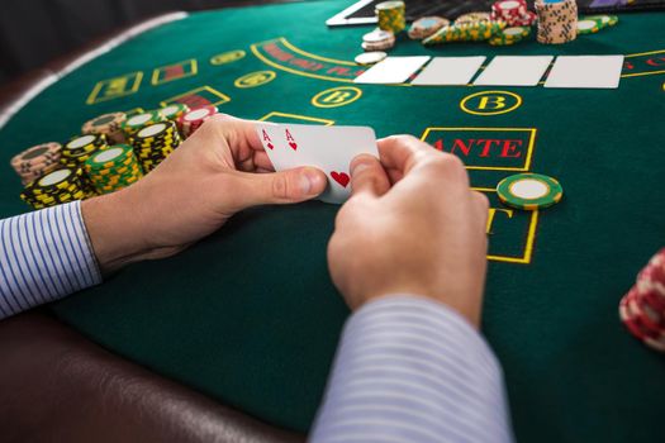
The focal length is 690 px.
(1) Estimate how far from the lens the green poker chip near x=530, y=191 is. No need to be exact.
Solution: 42 cm.
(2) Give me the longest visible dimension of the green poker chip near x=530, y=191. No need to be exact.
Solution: 4 cm.
